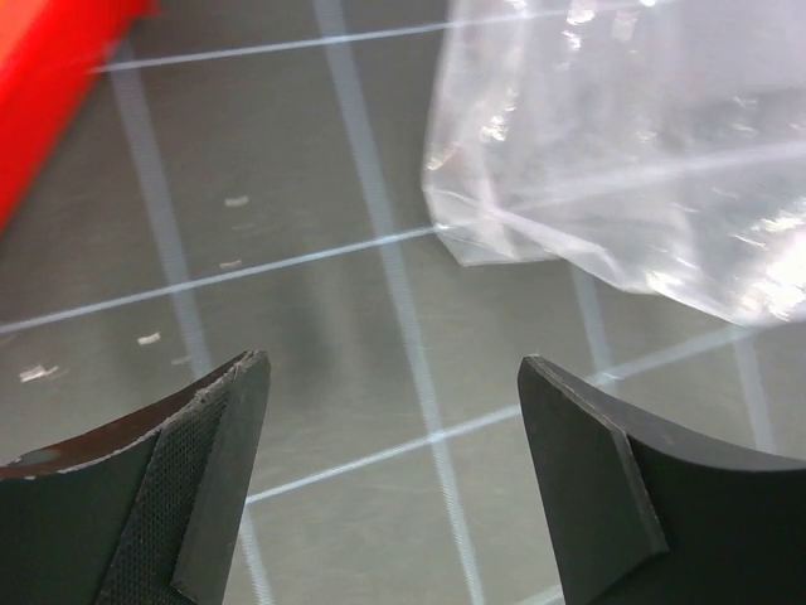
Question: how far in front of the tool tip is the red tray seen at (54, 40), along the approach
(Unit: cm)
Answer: 10.2 cm

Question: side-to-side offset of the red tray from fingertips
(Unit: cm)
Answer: left 12.0 cm

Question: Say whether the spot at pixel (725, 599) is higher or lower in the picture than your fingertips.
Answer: lower

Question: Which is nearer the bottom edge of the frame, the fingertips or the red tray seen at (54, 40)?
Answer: the fingertips

